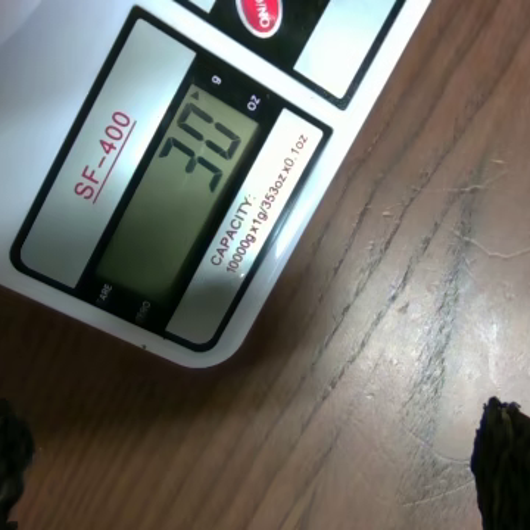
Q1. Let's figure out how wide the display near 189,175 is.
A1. 0.8 inches.

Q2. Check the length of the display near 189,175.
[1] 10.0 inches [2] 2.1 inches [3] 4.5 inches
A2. [2] 2.1 inches

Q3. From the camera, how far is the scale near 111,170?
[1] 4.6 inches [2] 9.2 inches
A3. [1] 4.6 inches

